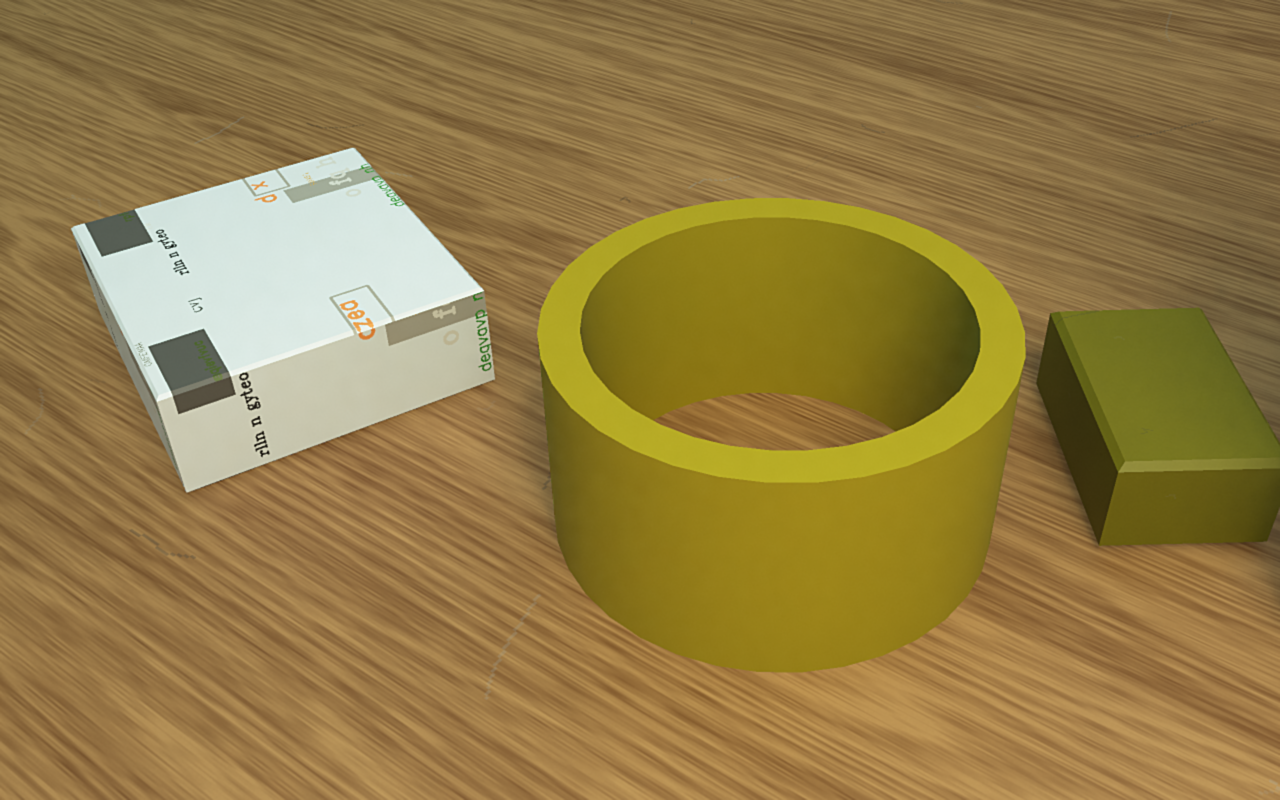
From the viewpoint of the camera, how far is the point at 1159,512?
265 mm

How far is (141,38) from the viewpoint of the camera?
48.6 cm

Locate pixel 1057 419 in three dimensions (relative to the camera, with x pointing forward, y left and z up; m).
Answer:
(0.296, -0.093, -0.004)

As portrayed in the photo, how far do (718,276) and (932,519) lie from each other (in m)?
0.083

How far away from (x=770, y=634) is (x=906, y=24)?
302 millimetres

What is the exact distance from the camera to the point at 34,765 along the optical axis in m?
0.238

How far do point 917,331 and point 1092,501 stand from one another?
0.050 meters

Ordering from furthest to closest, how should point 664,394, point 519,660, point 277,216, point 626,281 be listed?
point 277,216
point 664,394
point 626,281
point 519,660

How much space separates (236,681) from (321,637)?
0.018 meters

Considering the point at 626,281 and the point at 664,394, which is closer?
the point at 626,281

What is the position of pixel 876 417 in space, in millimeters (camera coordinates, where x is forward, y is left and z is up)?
(305, -54, -4)

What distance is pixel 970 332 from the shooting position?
10.23 inches

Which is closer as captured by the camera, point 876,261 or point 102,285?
point 876,261

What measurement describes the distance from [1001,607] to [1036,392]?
7.0cm

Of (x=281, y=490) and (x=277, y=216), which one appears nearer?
(x=281, y=490)

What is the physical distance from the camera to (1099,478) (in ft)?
0.883

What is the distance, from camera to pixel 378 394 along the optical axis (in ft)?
1.000

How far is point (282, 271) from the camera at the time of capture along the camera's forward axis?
1.023ft

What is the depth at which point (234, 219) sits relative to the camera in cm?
33.1

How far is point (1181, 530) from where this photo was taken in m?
0.268

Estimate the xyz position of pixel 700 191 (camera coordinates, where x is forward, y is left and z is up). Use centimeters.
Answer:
(38.9, -1.8, 6.1)

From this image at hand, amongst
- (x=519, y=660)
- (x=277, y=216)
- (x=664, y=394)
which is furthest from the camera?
(x=277, y=216)

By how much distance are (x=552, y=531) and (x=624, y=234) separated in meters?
0.064
